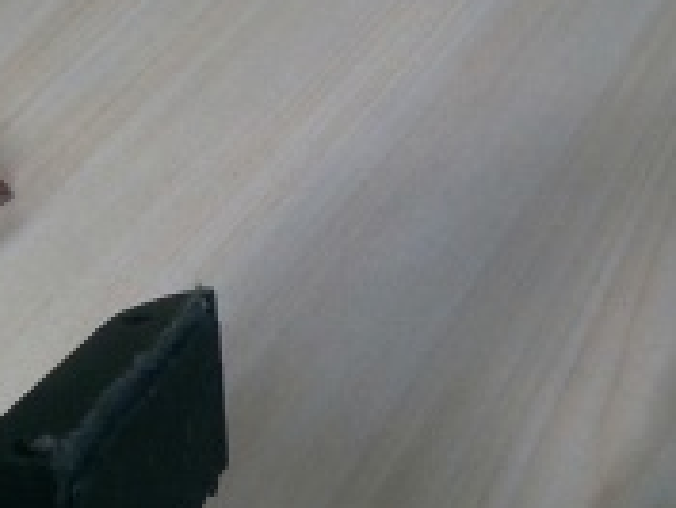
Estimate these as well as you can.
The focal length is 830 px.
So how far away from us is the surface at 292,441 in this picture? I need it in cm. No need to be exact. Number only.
14
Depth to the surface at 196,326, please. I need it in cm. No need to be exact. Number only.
9
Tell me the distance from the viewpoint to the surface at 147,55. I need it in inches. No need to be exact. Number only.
8
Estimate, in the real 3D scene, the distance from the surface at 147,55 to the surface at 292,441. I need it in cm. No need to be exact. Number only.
10
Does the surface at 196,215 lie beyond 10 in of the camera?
no
